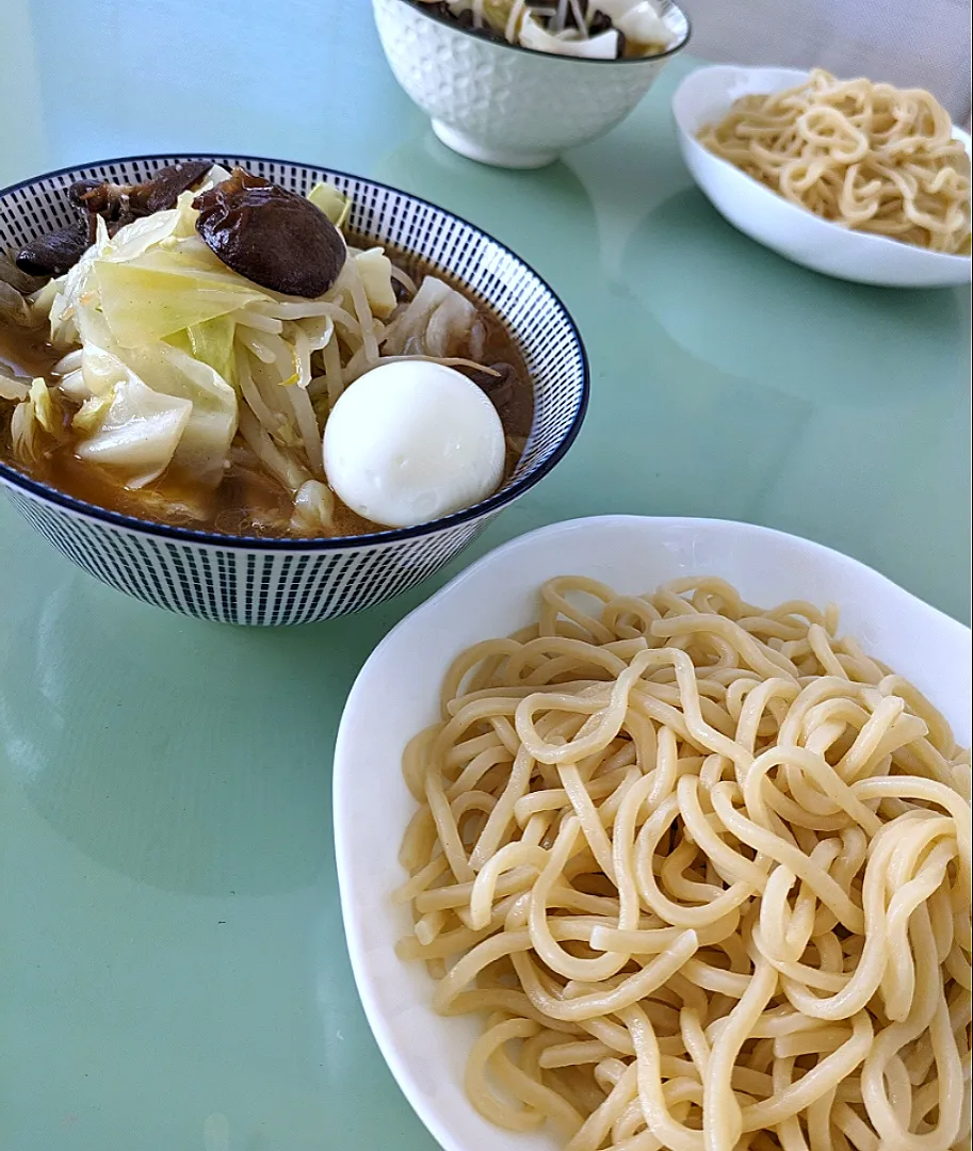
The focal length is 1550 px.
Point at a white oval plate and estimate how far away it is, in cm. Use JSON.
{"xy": [785, 214], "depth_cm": 68.5}
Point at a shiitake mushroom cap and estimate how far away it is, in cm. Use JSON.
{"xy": [271, 234], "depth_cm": 44.6}
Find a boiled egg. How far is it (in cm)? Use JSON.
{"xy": [414, 443], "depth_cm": 43.4}
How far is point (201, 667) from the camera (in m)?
0.464
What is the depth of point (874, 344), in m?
0.703
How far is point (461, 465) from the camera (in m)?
0.440
